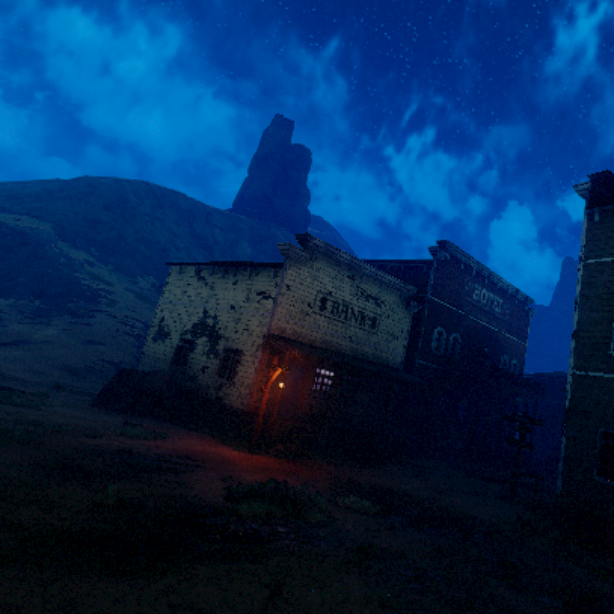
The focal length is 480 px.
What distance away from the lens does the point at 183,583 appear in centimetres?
747

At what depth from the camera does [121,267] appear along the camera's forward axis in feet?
185

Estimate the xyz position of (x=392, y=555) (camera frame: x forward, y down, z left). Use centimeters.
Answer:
(1029, 492, -180)

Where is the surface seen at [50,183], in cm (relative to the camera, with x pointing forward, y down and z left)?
(6763, -1682, 3345)

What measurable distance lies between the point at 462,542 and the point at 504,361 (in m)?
28.0

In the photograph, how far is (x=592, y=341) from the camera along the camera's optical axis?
15.6 metres

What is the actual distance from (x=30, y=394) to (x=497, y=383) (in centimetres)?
2385

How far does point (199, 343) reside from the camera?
2467 centimetres

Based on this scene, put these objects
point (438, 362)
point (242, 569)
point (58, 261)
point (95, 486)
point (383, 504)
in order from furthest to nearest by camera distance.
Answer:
point (58, 261), point (438, 362), point (383, 504), point (95, 486), point (242, 569)

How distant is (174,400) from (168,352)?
4927 millimetres

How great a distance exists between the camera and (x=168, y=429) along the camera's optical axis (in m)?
19.5

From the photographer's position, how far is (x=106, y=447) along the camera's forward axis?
14.8m

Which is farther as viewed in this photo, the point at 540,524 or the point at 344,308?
the point at 344,308

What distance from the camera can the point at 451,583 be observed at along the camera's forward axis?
9.50 metres

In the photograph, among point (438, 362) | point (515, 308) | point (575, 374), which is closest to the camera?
point (575, 374)

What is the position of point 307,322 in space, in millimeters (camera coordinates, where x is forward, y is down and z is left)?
(22719, 590, -112)

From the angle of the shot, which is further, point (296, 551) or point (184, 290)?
point (184, 290)

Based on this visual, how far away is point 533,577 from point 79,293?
42479mm

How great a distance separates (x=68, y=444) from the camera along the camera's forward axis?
46.7 ft

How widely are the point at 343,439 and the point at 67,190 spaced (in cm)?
5662

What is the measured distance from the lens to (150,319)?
144ft

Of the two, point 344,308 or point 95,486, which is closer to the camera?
point 95,486

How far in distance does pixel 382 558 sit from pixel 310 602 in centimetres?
290
